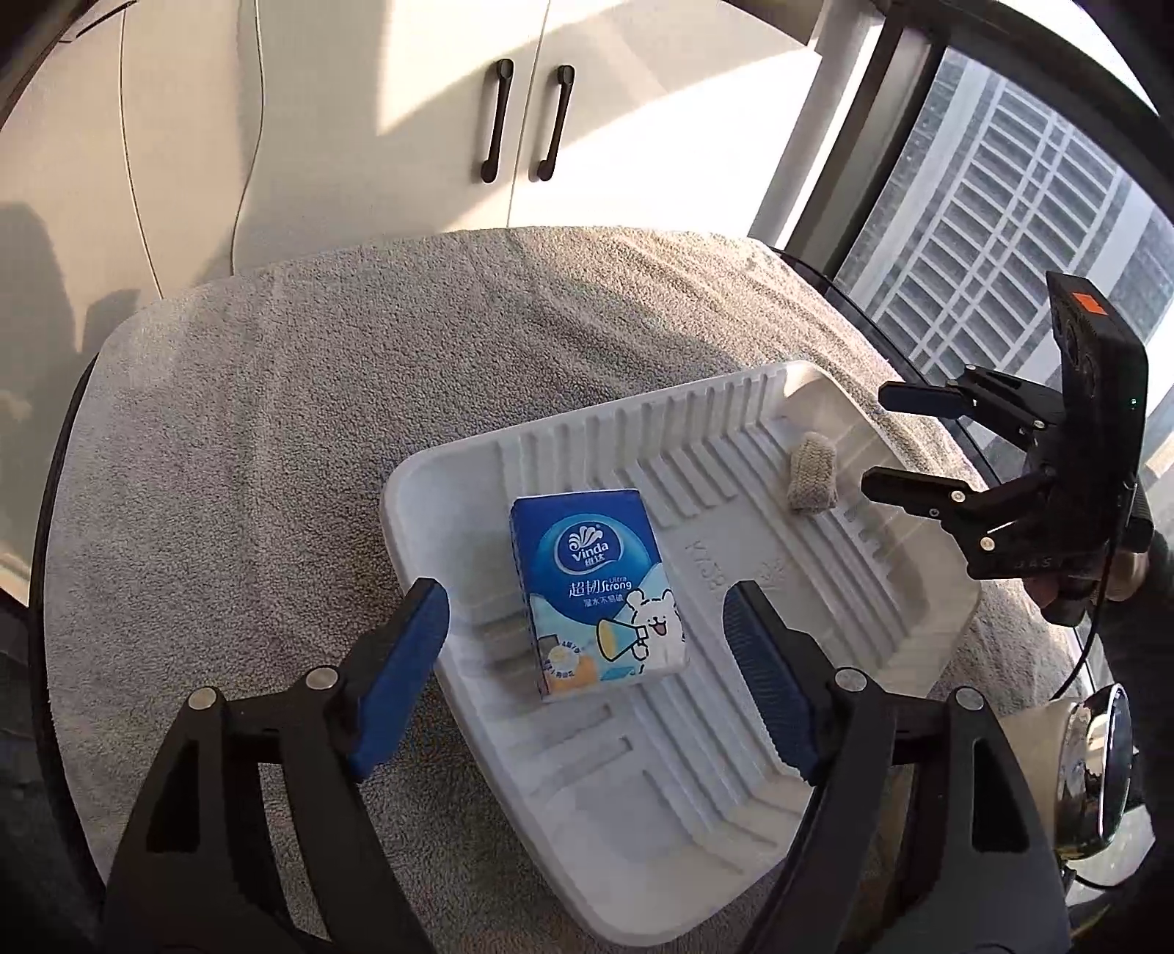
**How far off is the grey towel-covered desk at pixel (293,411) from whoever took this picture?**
20.0 cm

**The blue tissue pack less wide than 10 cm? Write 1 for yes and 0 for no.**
1

